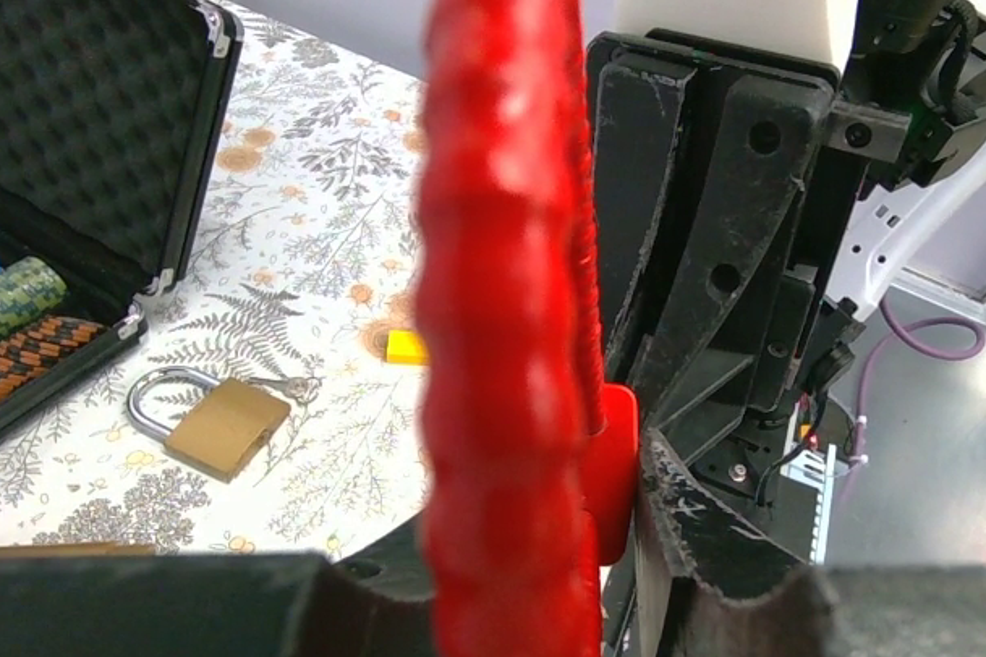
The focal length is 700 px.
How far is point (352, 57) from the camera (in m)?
0.824
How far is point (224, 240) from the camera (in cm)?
59.9
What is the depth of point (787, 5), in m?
0.153
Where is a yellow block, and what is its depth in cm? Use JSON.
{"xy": [397, 358], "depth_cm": 55.8}
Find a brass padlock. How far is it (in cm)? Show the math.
Position in the image: (225, 428)
Opposite edges: (179, 457), (220, 380)
Apparent size = √((220 − 179)² + (457 − 380)²) = 87 px
Physical size ≈ 6.1 cm
Distance = focal length × physical size ÷ apparent size = 700 × 6.1 ÷ 87 = 49.1 cm
